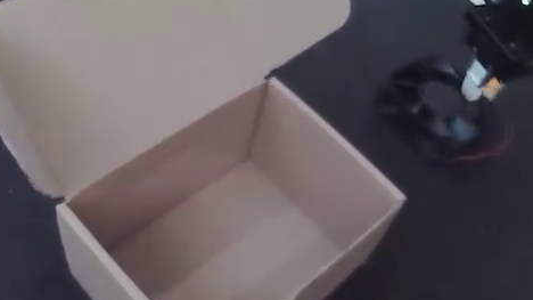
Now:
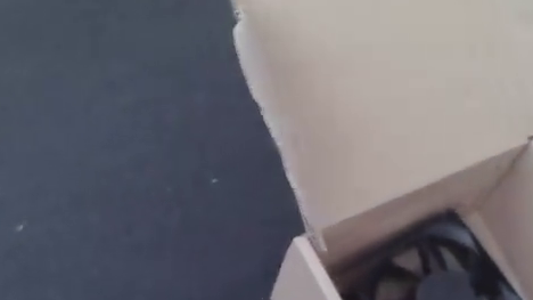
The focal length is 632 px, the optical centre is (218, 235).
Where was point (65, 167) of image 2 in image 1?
out of view
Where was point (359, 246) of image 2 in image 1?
[130, 210]
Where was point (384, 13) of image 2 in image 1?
[102, 9]
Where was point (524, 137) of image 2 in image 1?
[260, 78]
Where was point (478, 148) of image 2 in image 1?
[213, 98]
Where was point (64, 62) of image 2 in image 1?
out of view
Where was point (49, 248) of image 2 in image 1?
out of view
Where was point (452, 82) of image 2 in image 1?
[176, 49]
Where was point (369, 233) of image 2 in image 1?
[133, 194]
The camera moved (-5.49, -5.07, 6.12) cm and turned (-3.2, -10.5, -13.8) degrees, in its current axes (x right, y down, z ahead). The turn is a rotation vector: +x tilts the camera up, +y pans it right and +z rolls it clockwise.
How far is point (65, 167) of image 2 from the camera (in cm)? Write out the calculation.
In image 1: out of view, so can't triangulate
Depth ≈ 40.6 cm
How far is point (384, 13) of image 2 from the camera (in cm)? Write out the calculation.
In image 1: (102, 9)
Lens distortion: too large to triangulate
Depth ≈ 30.2 cm
